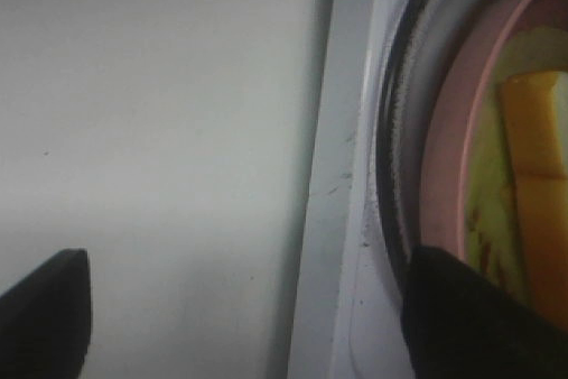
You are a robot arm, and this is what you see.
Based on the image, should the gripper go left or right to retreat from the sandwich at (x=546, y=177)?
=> left
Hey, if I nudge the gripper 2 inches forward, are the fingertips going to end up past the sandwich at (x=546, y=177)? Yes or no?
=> no
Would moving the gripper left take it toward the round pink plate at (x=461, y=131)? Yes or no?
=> no
